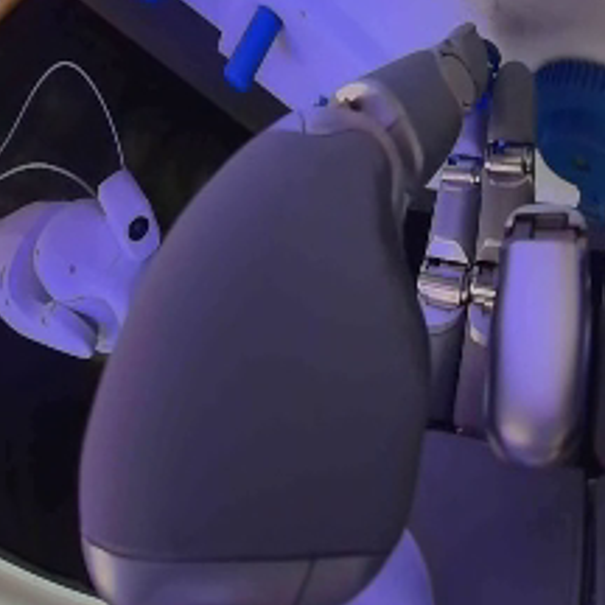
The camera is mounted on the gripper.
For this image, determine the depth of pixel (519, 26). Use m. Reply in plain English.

The depth at pixel (519, 26) is 0.102 metres.

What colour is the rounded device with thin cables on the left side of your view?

It is white, with a purplish tint from the lighting.

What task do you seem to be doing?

It isn't clear, but my hand seems to be reaching over a pale surface with blue parts on it, perhaps to handle one of them.

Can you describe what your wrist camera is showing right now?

A grey robotic hand with jointed, metallic-looking fingers fills most of the view. Behind it are a pale surface with a blue cylindrical item and part of a round blue object with a ridged edge. On the left, a white rounded device with thin white cables sits against a dark background.

